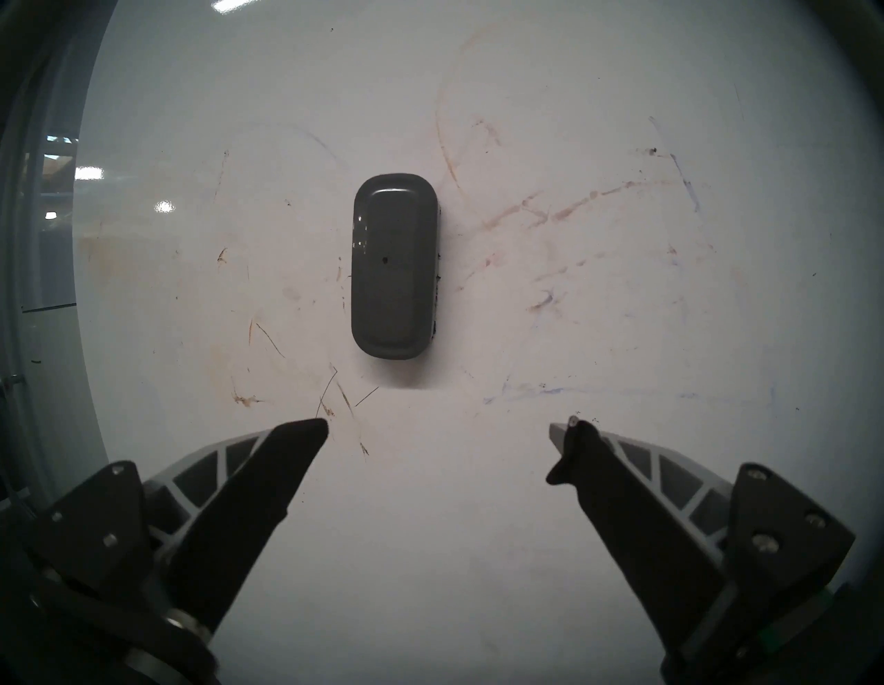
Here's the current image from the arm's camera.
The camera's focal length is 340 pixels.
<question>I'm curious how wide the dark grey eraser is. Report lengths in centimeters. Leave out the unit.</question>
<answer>5.9</answer>
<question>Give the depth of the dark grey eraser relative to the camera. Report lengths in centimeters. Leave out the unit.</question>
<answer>22.4</answer>
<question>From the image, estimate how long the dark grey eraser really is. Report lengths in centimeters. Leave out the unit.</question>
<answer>12.5</answer>
